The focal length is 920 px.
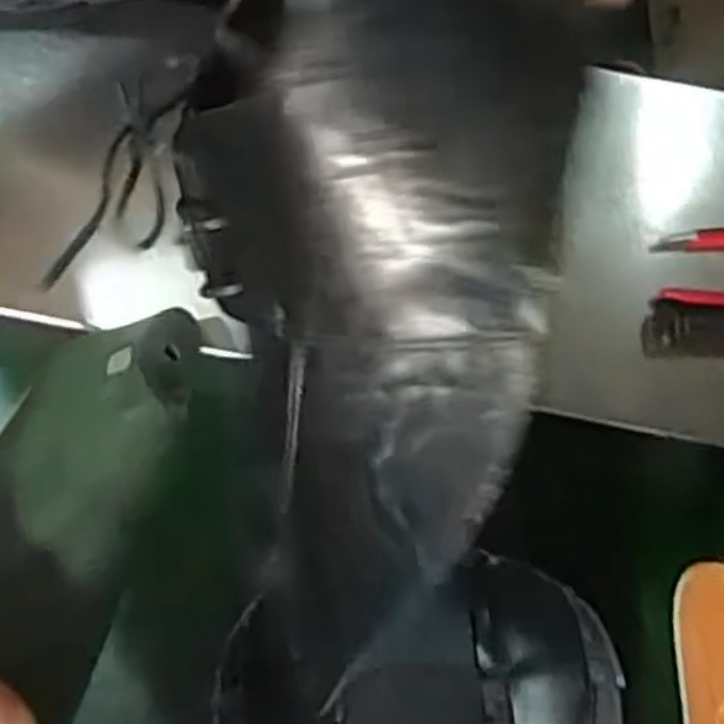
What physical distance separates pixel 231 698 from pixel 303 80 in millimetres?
357

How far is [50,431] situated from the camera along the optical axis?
427mm

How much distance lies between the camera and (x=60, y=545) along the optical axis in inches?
15.54

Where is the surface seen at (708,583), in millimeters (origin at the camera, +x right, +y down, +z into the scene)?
(183, 114, 524)

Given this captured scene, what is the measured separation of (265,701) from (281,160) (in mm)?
339

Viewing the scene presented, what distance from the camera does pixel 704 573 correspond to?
0.53 meters

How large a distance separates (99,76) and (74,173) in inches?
2.55

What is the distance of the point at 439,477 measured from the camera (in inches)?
10.13

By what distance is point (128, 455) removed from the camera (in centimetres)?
41.4

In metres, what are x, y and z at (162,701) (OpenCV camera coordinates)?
(-0.111, 0.182, 0.532)

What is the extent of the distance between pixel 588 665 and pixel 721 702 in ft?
0.22

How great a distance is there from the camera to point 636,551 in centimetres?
59.8

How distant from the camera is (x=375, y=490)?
0.880 feet

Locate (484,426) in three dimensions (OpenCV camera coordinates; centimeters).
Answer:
(3.2, 1.6, 25.1)

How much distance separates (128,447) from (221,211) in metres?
0.18

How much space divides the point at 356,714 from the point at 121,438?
0.21 m

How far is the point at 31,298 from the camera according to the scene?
537 millimetres

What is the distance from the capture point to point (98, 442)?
1.379 feet
